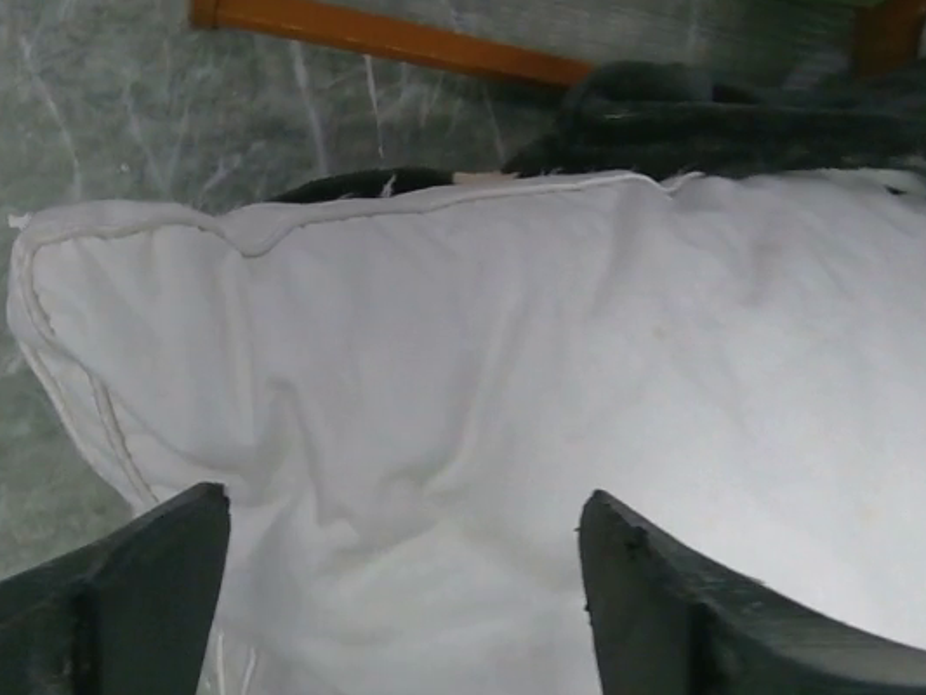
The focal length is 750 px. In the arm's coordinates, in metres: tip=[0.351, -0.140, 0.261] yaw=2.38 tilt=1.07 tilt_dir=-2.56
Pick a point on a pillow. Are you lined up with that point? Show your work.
Pillow: pixel (718, 346)
Going straight down, the gripper lands at: (351, 500)
Error right in the picture ~ 0.101 m
Error up in the picture ~ 0.045 m
Picture right, in the arm's axes = (cos(yaw), sin(yaw)) = (cos(2.38), sin(2.38)) = (-0.724, 0.690)
Picture up, in the arm's axes = (-sin(yaw), cos(yaw)) = (-0.690, -0.724)
Move = error right * picture right + error up * picture up = 0.101 * (-0.724, 0.690) + 0.045 * (-0.690, -0.724) = (-0.104, 0.037) m
New position = tip + move = (0.351, -0.140) + (-0.104, 0.037) = (0.247, -0.103) m
Length of the move = sqrt((-0.104)**2 + 0.037**2) = 0.110 m
Lined up (within 0.02 m)? 0.110 >= 0.02, so no
